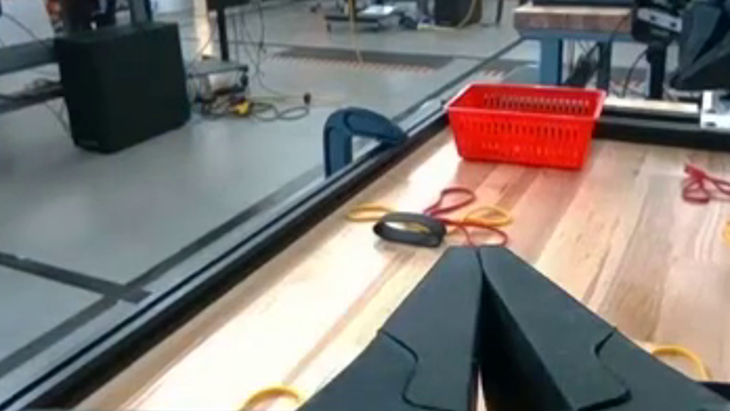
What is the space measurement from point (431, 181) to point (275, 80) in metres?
4.180

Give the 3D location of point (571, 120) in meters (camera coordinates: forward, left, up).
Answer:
(0.625, -0.195, 0.080)

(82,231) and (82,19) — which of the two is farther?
(82,19)

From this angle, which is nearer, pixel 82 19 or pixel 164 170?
pixel 164 170

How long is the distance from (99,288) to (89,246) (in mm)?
338

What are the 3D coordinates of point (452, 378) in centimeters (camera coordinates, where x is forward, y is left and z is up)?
(6.5, -0.8, -1.6)

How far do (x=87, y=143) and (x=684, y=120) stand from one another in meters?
3.352

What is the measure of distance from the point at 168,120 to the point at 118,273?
5.317ft

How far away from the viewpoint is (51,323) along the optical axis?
2.070 m

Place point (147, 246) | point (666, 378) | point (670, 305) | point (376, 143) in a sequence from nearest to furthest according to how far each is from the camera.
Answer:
point (666, 378)
point (670, 305)
point (376, 143)
point (147, 246)

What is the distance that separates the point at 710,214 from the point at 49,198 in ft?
9.625

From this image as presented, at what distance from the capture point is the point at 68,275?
234.3 centimetres

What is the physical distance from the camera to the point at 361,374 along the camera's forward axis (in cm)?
6.6

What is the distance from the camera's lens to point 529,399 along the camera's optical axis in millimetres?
74

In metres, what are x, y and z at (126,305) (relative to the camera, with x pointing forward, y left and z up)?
(2.145, 0.716, -0.298)

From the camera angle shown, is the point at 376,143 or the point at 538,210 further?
the point at 376,143

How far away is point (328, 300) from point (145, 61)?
11.131 ft

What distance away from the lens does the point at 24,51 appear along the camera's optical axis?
3.404m

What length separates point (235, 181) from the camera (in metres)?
3.061

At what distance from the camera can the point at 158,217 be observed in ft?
9.061

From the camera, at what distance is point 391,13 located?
18.459ft

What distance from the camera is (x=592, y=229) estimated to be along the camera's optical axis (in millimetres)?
532

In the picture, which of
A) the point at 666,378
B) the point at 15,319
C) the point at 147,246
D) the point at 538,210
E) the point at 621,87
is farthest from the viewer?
the point at 621,87
